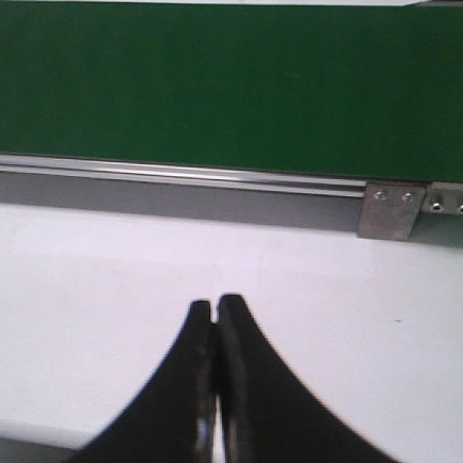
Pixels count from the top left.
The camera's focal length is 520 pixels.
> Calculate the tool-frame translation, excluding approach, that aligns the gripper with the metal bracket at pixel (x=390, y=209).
Right: 4.2 inches, down: 2.1 inches.
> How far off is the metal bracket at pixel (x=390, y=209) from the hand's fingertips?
9.4 inches.
